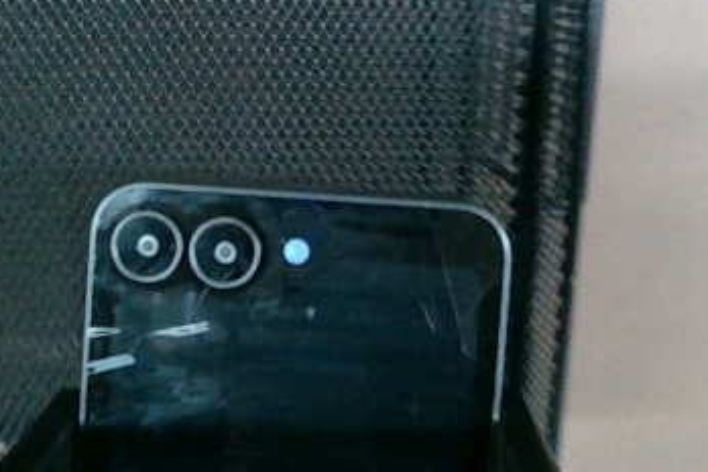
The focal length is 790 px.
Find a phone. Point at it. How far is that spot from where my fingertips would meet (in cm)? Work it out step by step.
Where the fingertips would meet: pixel (297, 422), depth ≈ 16.4 cm
Phone: pixel (291, 357), depth ≈ 14.2 cm
Forward = object depth − fingertip depth = 14.2 − 16.4 = -2.2 cm
Right of the fingertips ≈ 0.1 cm
Down from the fingertips ≈ -2.0 cm
Total distance = √(forward² + right² + down²) = √((-2.2)² + 0.1² + (-2.0)²) = 3.0 cm
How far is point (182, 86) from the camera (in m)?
0.309
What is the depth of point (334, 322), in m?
0.142
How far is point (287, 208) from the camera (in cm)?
14.1
